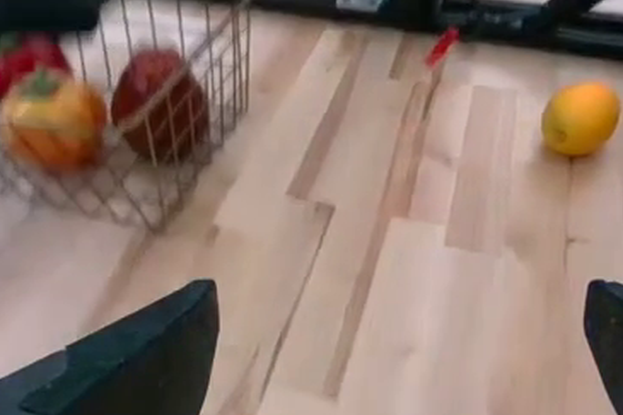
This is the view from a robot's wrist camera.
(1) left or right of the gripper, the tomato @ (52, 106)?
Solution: The side of the gripper that the tomato @ (52, 106) is on is the left.
